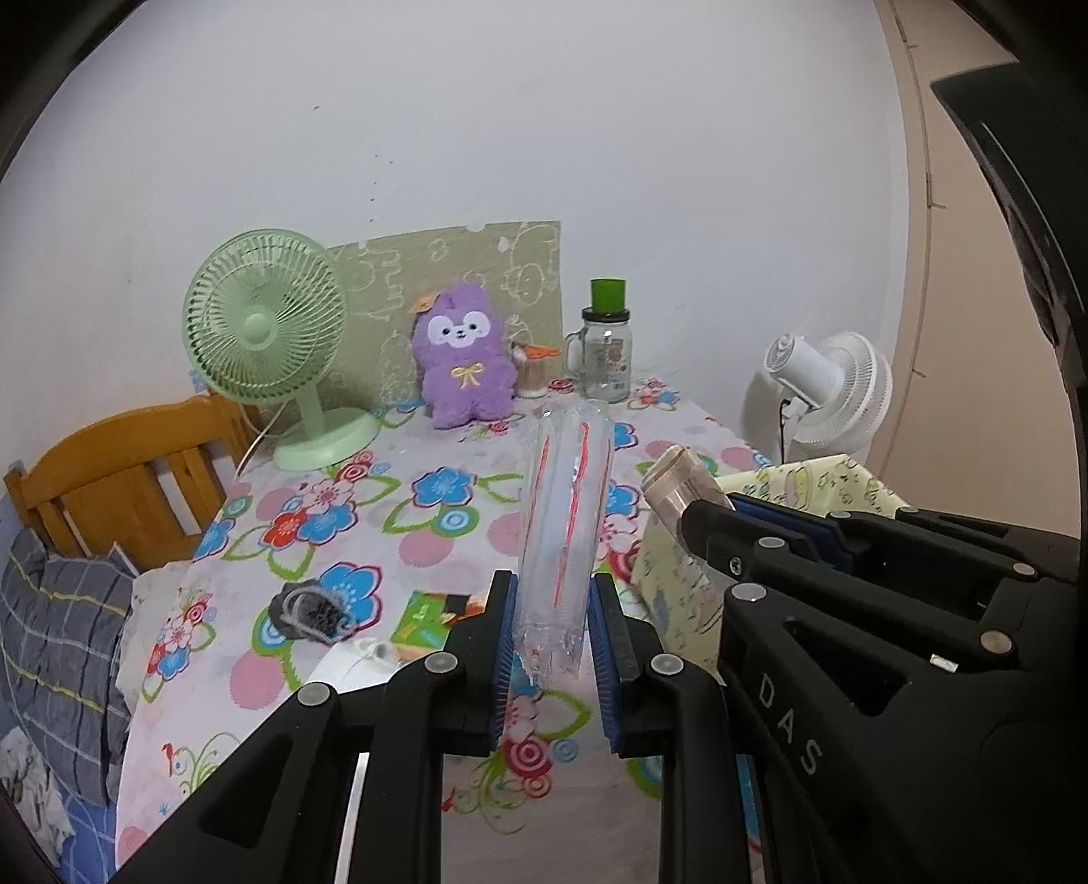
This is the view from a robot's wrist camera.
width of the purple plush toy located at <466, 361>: 13 centimeters
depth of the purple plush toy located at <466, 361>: 56 centimeters
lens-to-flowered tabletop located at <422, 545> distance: 38 centimeters
